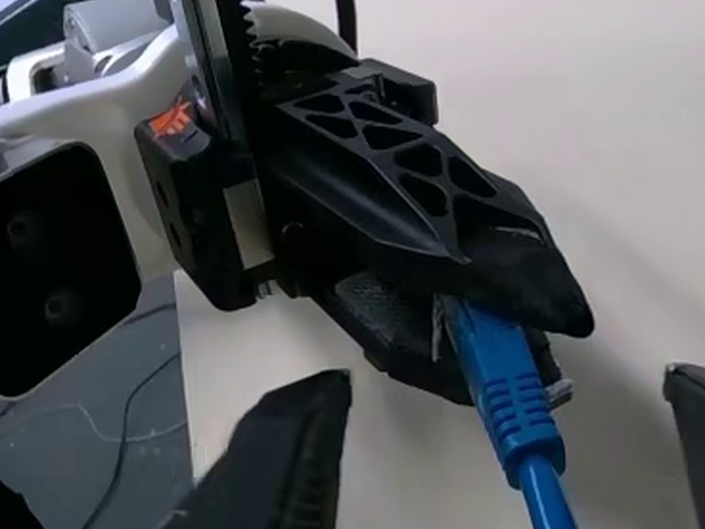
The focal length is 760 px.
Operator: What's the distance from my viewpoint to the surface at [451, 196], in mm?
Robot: roughly 123 millimeters
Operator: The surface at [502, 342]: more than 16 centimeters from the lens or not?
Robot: no
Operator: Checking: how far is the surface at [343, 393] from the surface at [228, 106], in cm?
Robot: roughly 7.0 centimeters
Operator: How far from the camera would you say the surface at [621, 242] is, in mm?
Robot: roughly 224 millimeters
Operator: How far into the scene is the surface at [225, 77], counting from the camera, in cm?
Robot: roughly 15.0 centimeters
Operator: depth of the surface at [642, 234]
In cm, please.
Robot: roughly 22.2 centimeters
